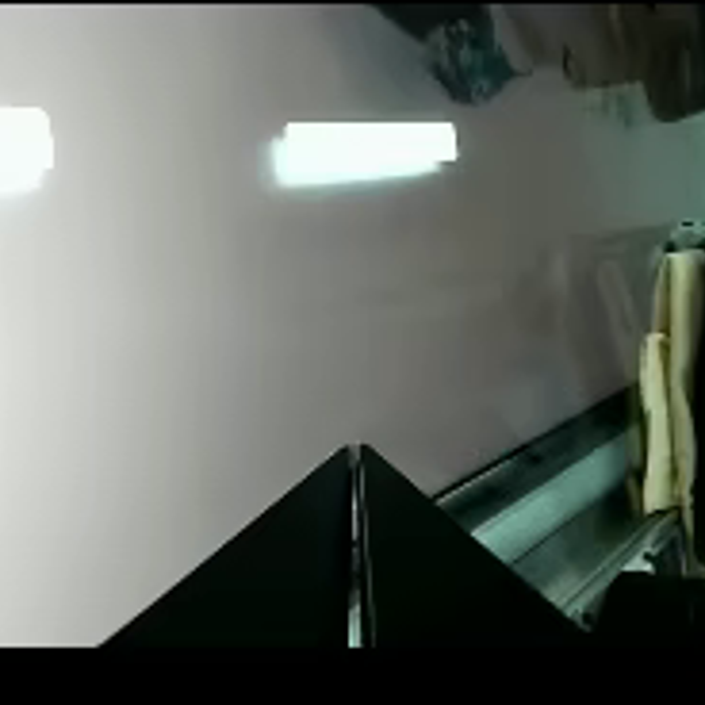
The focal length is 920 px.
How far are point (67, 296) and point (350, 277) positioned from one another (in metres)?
0.195

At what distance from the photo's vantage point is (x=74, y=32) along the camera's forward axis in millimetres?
410

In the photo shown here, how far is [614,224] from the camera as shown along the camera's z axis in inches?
33.43

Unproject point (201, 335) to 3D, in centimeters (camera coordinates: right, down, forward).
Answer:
(-7.5, -0.9, 45.9)

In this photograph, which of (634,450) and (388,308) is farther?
(634,450)

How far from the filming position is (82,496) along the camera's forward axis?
403 millimetres

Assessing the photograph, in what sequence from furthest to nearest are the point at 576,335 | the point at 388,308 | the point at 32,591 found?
the point at 576,335, the point at 388,308, the point at 32,591

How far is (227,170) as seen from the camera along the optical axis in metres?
0.476

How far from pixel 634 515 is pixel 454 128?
0.421 metres

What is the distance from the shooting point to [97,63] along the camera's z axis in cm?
41.9

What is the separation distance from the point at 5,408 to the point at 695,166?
2.796ft

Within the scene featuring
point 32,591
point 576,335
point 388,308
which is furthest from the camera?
point 576,335

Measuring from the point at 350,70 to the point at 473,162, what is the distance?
0.141 m

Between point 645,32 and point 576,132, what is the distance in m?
0.209

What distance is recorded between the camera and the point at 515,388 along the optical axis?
2.293 ft

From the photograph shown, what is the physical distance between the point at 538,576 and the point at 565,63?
1.407 ft

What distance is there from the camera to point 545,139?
29.53 inches

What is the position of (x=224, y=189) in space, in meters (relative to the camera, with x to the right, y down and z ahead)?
(-0.066, -0.084, 0.474)

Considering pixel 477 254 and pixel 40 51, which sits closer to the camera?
pixel 40 51

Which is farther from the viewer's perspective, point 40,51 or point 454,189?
point 454,189

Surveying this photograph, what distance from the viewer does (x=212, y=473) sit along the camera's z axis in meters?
0.460

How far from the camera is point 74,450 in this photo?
401mm

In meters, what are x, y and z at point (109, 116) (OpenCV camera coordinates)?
(-0.112, -0.109, 0.422)
